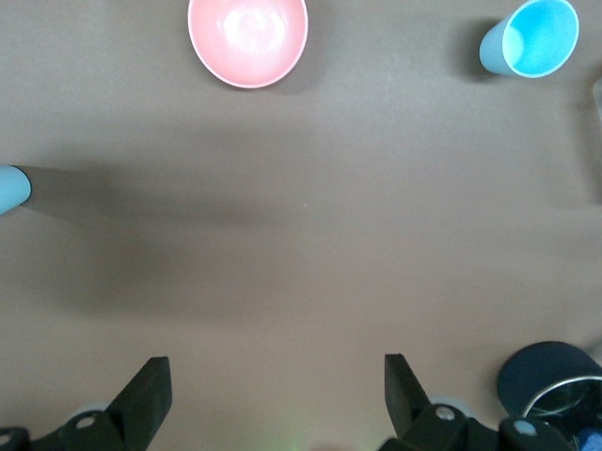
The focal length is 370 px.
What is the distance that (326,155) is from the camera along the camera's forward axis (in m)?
0.50

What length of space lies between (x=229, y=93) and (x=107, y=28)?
171mm

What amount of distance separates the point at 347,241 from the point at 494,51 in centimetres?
29.9

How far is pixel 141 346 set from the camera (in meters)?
0.61

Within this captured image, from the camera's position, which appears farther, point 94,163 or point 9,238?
point 9,238

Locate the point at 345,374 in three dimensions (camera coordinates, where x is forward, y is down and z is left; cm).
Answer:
(62.0, 25.2, -7.2)

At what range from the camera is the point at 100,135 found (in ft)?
1.65

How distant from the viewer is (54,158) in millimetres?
513

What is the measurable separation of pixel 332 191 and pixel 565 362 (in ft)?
1.42

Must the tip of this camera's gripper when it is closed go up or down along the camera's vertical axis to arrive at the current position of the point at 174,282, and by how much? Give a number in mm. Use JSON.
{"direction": "down", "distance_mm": 28}

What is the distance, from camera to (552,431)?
9.4cm

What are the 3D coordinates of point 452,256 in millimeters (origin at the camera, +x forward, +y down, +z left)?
(544, 45, -224)

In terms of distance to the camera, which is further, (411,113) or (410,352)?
(410,352)

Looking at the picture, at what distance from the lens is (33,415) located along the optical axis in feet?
2.19

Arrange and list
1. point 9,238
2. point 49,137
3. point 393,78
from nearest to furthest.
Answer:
point 393,78 → point 49,137 → point 9,238

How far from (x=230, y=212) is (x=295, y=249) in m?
0.11

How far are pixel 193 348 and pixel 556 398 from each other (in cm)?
60.0

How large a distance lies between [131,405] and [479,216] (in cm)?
51.7

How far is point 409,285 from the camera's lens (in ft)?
1.84

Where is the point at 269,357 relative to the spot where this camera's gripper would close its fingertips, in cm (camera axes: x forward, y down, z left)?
(44.9, 16.1, 4.6)

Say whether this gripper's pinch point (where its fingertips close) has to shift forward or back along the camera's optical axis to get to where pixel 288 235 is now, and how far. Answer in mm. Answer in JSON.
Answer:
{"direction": "forward", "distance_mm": 377}

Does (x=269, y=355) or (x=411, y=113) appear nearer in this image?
(x=411, y=113)

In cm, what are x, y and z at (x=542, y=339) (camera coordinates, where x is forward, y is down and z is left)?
(58.7, 18.4, -38.9)

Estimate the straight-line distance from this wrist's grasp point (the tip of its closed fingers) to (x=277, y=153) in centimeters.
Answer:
37.7

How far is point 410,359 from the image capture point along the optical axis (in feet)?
1.99

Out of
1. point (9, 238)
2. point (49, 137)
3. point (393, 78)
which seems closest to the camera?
point (393, 78)

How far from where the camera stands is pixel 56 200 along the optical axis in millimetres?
533
